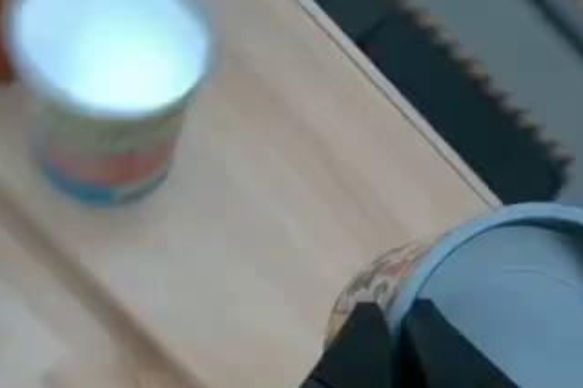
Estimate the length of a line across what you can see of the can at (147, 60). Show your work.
Actual span ≈ 6.3 cm
Endpoints: (31, 90), (211, 45)
Span in pixels = √((211 − 31)² + (90 − 45)²) = 186 px
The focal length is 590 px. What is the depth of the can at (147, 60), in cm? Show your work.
Depth = focal length × actual span / span in pixels = 590 × 6.3 / 186 = 20.0 cm
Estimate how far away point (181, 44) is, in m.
0.212
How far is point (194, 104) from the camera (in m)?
0.315
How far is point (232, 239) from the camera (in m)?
0.302
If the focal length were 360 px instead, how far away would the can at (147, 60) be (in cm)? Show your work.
Depth = focal length × actual span / span in pixels = 360 × 6.3 / 186 = 12.2 cm
